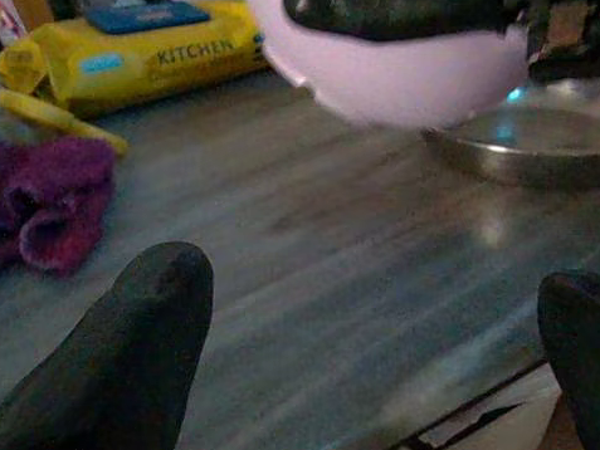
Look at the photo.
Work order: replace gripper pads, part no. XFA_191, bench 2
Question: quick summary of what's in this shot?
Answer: A pale pink-lilac bowl is at the top of the view over a grey streaked surface, with a yellow packet marked KITCHEN, a purple cloth, a shiny metal dish and two dark gripper fingers around it.

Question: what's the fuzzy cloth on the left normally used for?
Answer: It's normally used for wiping or drying things.

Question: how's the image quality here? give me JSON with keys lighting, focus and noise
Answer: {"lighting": "dim", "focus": "soft", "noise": "grainy"}

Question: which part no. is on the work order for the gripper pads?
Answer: XFA_191

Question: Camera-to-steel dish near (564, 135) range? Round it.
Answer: Around 0.29 m.

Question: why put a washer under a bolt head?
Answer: It spreads the clamping load and protects the surface underneath.

